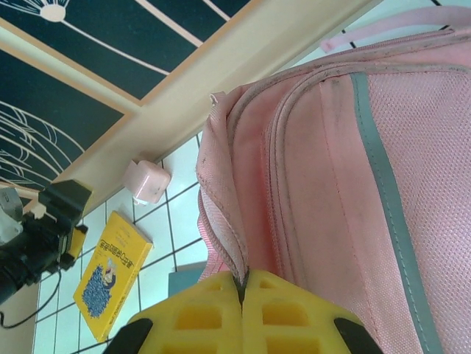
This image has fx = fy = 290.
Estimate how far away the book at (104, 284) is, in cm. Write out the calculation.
True span ~ 21.4 cm
Edges: (86, 322), (133, 225)
Span in the image = sqrt((133 - 86)**2 + (322 - 225)**2) = 108 px
Depth = focal length * true span / span in the image = 290 * 21.4 / 108 = 57.5 cm
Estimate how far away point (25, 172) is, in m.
0.583
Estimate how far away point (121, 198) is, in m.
0.649
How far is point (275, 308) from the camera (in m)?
0.071
